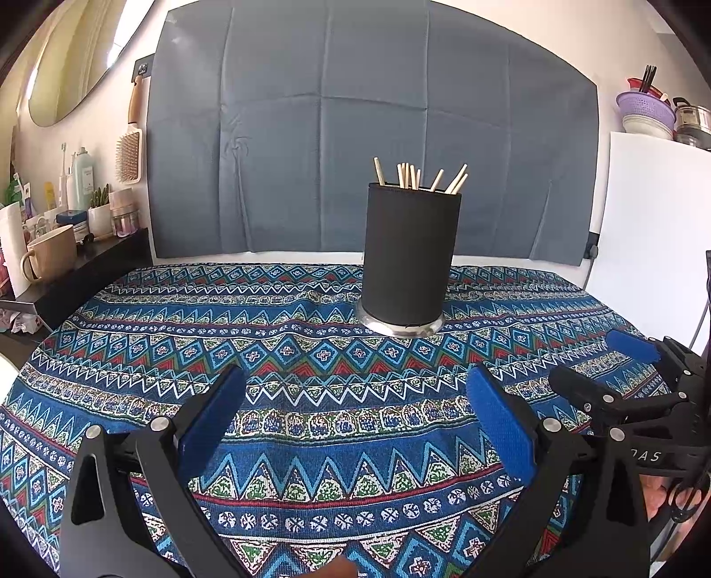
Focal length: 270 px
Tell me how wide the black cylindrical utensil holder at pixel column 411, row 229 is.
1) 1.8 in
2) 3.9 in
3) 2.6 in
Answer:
2)
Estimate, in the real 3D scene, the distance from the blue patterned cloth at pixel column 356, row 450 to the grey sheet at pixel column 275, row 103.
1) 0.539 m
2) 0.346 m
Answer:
1)
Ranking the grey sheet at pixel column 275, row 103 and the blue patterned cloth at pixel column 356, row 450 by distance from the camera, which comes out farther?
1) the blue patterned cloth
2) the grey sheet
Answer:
2)
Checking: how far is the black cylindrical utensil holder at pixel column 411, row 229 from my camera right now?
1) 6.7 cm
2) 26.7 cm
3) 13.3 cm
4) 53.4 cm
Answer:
2)
